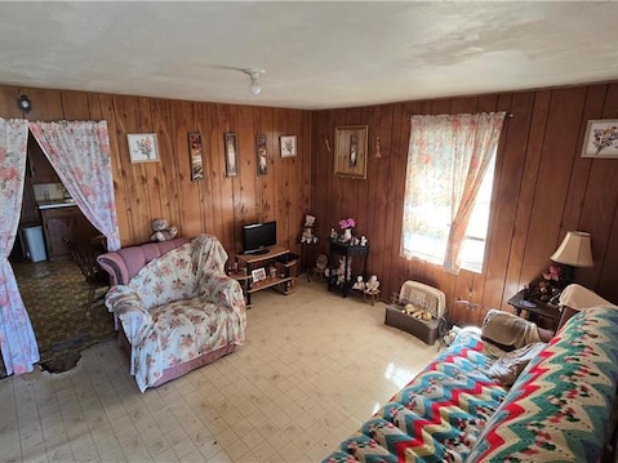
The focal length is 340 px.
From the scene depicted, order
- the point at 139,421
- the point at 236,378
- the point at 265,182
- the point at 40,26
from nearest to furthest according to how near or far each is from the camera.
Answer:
the point at 40,26 → the point at 139,421 → the point at 236,378 → the point at 265,182

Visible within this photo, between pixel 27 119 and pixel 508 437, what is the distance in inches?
139

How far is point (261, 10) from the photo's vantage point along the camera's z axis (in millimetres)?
1061

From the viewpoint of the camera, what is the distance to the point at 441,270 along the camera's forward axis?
3.57 m

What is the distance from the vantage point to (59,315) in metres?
3.60

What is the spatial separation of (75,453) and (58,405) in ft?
1.75

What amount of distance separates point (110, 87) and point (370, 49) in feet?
6.76

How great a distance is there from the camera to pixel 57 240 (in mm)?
5065

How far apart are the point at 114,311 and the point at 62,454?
0.98 meters

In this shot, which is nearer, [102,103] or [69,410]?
[69,410]

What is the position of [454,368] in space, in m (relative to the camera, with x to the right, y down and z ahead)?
(0.92, 0.87, 2.21)

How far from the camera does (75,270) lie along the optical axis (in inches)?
191

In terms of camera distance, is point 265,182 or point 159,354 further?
point 265,182

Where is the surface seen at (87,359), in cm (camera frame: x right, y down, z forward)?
(-196, 113, 288)

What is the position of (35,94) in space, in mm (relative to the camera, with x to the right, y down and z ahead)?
(-2124, -1060, 2510)

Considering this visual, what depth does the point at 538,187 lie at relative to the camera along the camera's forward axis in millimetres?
2859

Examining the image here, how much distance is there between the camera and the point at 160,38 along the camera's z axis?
131cm

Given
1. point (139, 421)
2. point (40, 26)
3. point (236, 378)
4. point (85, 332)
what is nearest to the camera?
point (40, 26)

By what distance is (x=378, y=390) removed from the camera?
2.67m

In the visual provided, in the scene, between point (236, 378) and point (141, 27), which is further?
point (236, 378)

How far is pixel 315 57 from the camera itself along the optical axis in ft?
5.42

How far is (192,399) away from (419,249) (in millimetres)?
2622

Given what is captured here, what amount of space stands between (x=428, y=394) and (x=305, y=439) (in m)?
0.86
